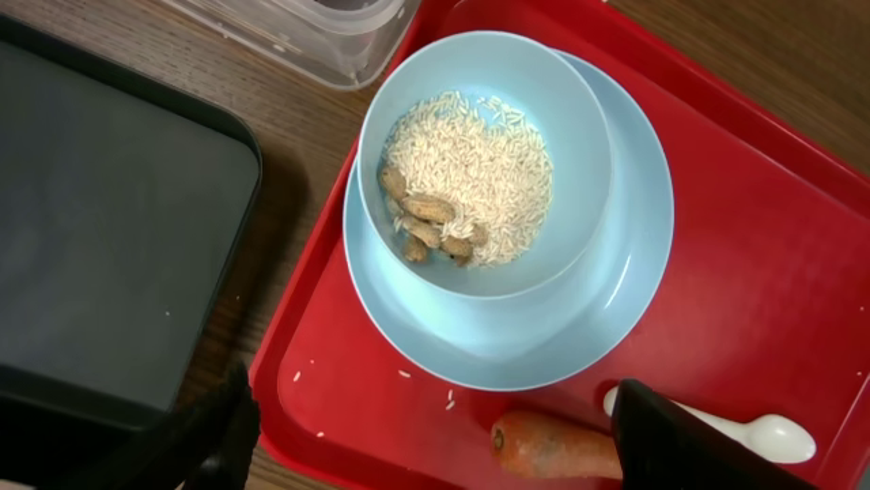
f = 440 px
I'd like to know the width of the rice-filled bowl at 484,176. Report lengths in centimeters.
12.1 cm
